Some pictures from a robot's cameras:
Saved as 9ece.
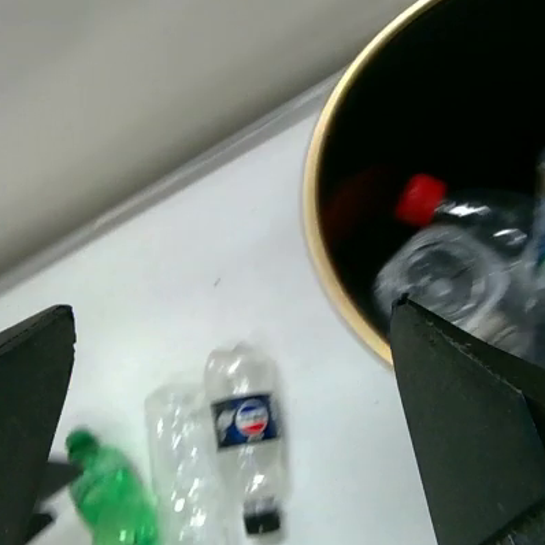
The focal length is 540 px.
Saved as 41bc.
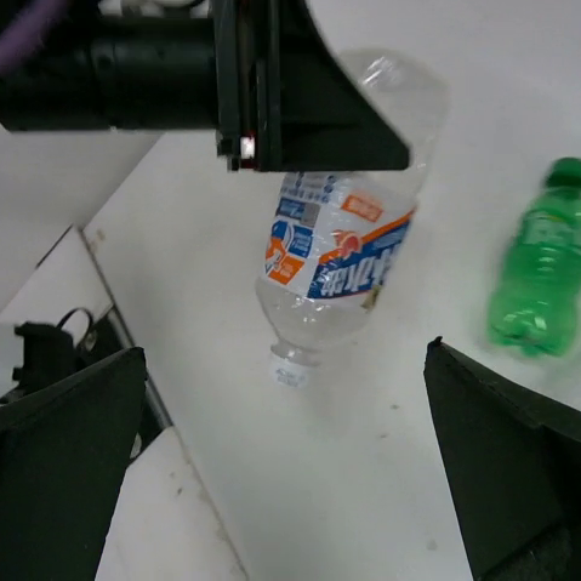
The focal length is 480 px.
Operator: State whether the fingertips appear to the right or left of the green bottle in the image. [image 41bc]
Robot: Left
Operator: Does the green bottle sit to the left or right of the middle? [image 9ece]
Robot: Left
